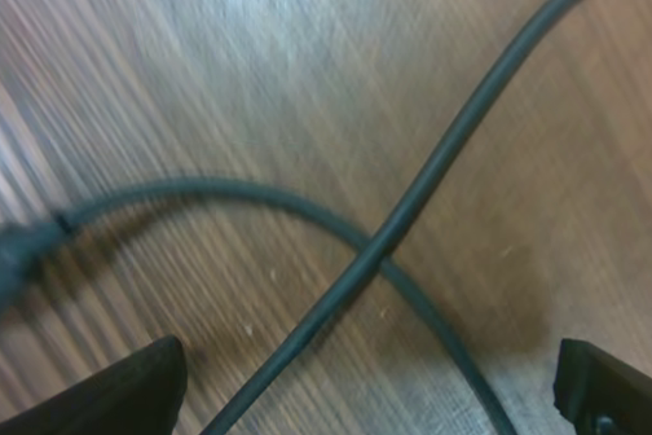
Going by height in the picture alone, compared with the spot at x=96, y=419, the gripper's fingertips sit higher.
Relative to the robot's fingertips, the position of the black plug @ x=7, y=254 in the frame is higher.
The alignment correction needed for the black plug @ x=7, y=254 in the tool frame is 8 centimeters left and 2 centimeters up.
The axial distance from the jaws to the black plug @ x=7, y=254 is 1 centimeter.
